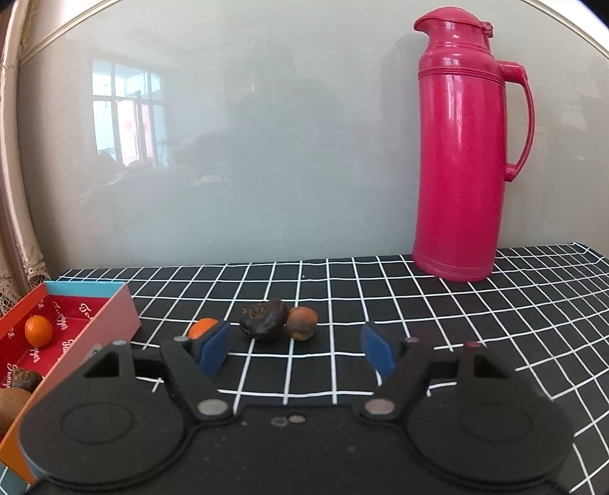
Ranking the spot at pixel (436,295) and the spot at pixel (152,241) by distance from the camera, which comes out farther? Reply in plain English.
That would be the spot at pixel (152,241).

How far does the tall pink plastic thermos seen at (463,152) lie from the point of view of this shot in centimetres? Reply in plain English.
I'd estimate 28.6 centimeters.

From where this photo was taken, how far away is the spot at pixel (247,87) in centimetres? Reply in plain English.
Depth: 35.9 centimeters.

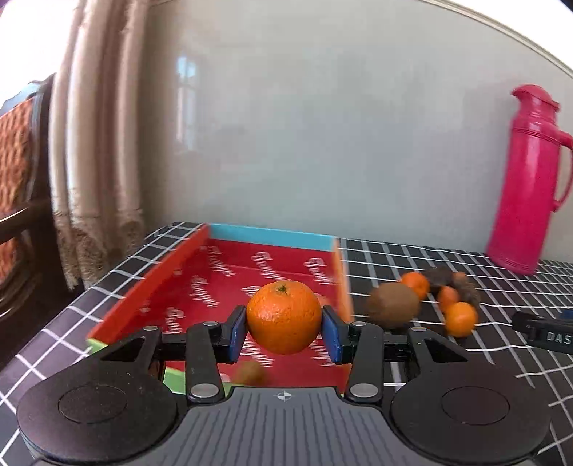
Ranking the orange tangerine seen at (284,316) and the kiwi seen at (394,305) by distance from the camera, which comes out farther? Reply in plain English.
That would be the kiwi.

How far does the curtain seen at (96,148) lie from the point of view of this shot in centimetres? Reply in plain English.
I'd estimate 41.8 centimeters.

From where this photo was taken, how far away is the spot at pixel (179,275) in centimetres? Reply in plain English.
Depth: 26.7 centimeters.

